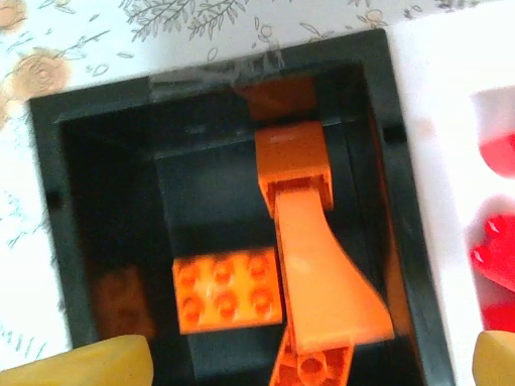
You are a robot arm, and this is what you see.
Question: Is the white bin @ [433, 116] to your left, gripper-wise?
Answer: no

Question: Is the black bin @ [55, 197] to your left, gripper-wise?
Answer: yes

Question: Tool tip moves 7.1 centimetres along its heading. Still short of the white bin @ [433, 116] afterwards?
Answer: no

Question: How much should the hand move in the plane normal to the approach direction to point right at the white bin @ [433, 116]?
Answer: 3.8 centimetres to the right; 4.4 centimetres up

